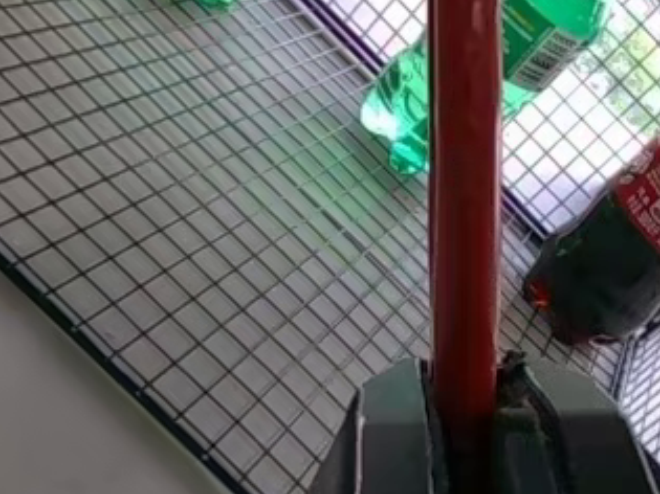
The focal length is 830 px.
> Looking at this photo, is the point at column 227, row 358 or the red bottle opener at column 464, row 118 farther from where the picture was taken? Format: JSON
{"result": "point at column 227, row 358"}
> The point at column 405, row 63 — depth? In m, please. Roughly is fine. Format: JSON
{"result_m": 0.37}
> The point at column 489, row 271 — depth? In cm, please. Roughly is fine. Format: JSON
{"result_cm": 8}
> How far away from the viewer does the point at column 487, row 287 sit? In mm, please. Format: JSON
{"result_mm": 79}
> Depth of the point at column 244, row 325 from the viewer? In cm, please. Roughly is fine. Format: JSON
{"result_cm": 27}
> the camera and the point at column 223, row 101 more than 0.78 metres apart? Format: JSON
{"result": false}
